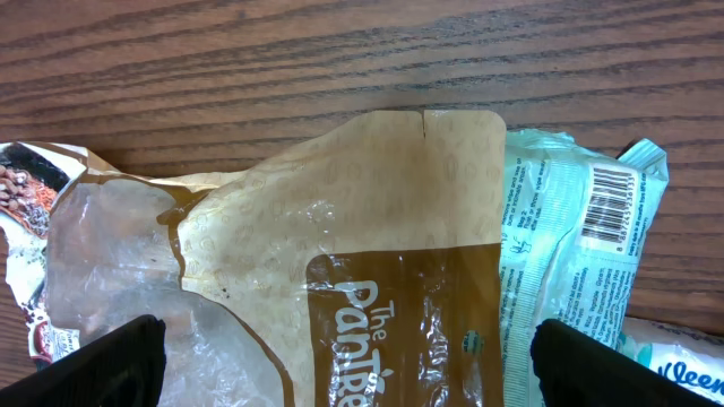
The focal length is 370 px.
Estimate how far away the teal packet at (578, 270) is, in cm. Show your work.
Physical size ~ 4.4 cm
Opposite edges: (500, 266), (635, 273)
Size in pixels = sqrt((635 - 500)**2 + (273 - 266)**2) = 135 px
Depth = focal length * physical size / size in pixels = 370 * 4.4 / 135 = 12.1 cm
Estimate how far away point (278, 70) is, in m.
0.15
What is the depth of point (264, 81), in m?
0.16
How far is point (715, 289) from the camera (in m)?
0.14
